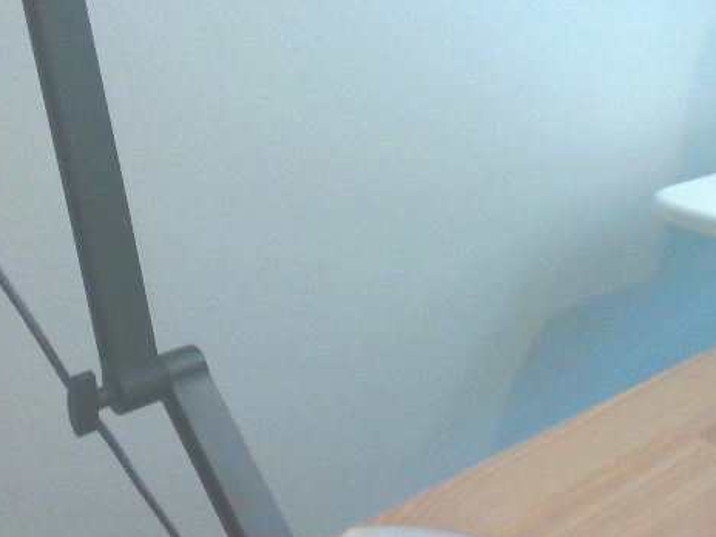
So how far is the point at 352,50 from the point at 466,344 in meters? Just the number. 0.362
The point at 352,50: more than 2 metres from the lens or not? no
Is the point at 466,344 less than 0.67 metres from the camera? no
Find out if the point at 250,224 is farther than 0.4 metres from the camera yes
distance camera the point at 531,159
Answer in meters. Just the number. 0.960
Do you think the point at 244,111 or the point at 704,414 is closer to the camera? point at 704,414
